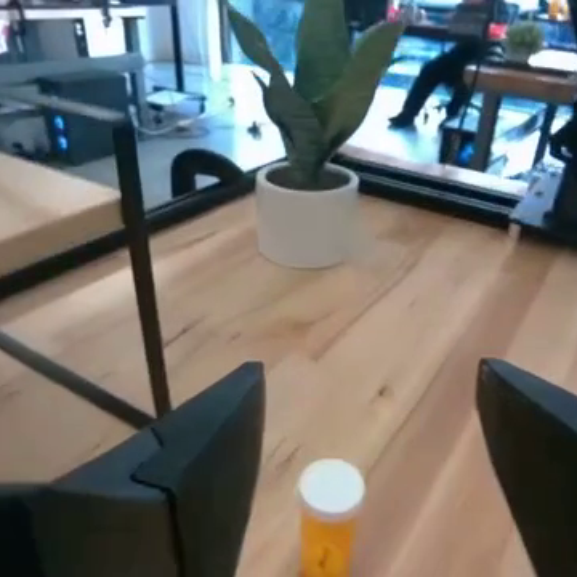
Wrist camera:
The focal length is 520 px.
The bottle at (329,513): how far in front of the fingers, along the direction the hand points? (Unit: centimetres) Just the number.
5.9
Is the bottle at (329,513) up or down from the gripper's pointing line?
down
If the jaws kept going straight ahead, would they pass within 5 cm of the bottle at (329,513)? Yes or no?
No
